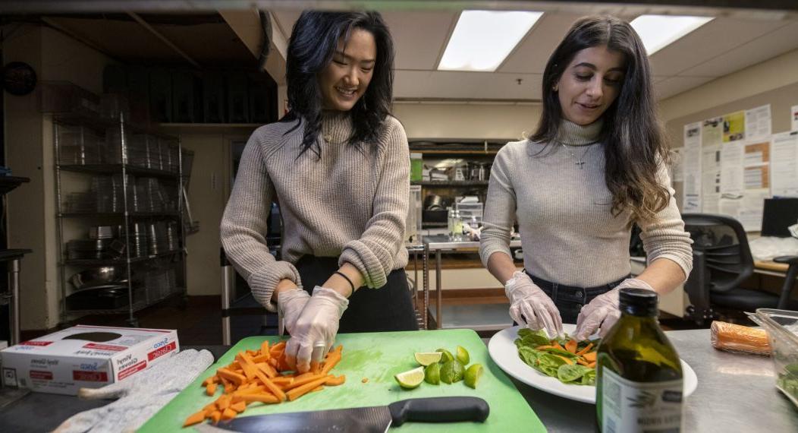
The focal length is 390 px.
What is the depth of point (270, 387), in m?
0.694
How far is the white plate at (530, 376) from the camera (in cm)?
71.6
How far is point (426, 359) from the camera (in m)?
0.815
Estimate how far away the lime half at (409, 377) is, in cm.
73.1
